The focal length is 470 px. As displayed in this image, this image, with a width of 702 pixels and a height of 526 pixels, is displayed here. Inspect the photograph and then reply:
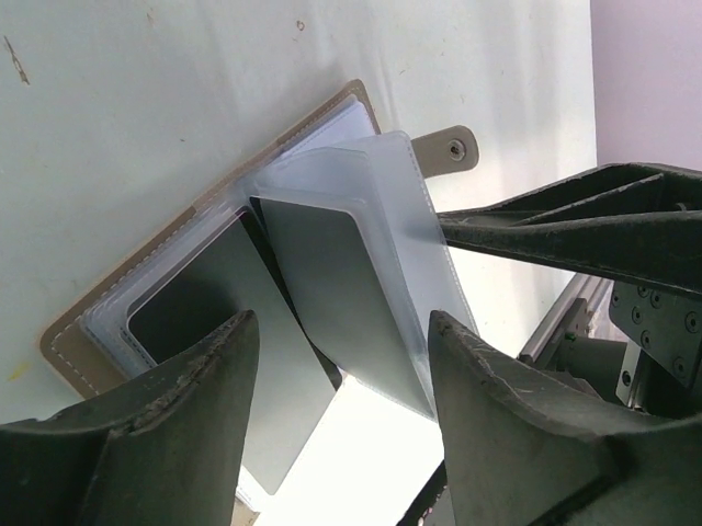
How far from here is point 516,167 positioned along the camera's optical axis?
375 millimetres

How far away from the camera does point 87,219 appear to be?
12.4 centimetres

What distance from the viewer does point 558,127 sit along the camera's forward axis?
18.37 inches

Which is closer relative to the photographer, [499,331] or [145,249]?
[145,249]

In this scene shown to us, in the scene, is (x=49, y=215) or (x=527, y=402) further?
(x=49, y=215)

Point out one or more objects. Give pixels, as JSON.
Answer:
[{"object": "clear sleeve", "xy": [395, 181]}]

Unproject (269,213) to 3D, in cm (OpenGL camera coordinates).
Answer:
(-2.8, 1.7, -15.9)

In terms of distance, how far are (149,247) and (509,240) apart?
0.107m

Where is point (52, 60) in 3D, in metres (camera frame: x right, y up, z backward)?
(-0.075, 0.051, -0.117)

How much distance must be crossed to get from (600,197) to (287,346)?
0.118 m

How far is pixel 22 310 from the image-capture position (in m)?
0.113

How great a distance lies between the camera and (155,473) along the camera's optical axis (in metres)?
0.069

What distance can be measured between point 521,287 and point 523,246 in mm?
275

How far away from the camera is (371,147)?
0.420 feet

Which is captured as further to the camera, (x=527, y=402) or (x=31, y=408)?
(x=31, y=408)

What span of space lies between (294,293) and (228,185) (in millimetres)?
44

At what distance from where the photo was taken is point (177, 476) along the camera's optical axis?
3.05 inches

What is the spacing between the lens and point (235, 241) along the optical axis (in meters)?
0.158
